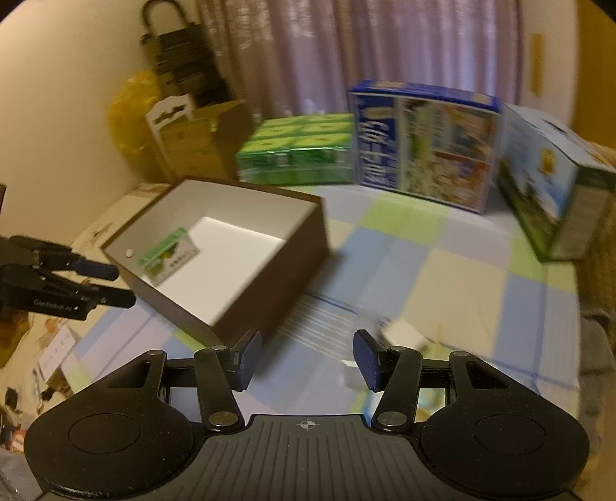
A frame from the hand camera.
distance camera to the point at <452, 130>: 42.0 centimetres
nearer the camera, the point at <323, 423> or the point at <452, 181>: the point at <323, 423>
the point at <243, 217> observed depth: 55.9 centimetres
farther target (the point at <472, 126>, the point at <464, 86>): the point at <464, 86>
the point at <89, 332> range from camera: 44.6 centimetres
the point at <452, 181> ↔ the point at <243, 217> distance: 42.0 centimetres
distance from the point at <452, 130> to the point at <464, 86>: 97.5 centimetres
